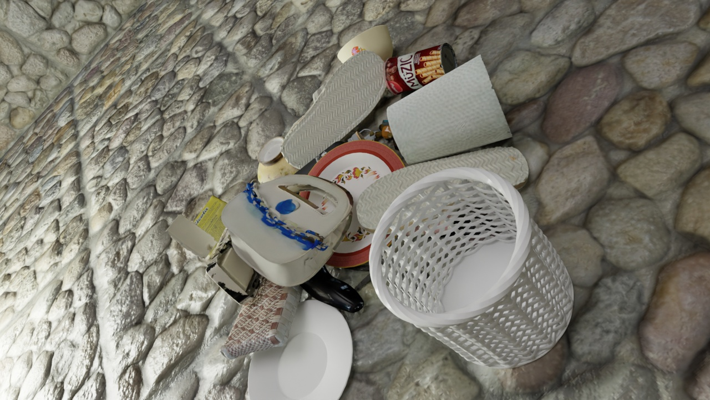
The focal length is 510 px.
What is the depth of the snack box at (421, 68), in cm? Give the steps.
Endpoints: (385, 79), (456, 60)
True size ≈ 13.7 cm
Size in the image = √((456 − 385)² + (79 − 60)²) = 73 px
Distance = focal length × true size / size in the image = 510 × 13.7 / 73 = 95.7 cm
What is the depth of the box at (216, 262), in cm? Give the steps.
Endpoints: (178, 215), (253, 295)
True size ≈ 19.3 cm
Size in the image = √((253 − 178)² + (295 − 215)²) = 110 px
Distance = focal length × true size / size in the image = 510 × 19.3 / 110 = 89.5 cm
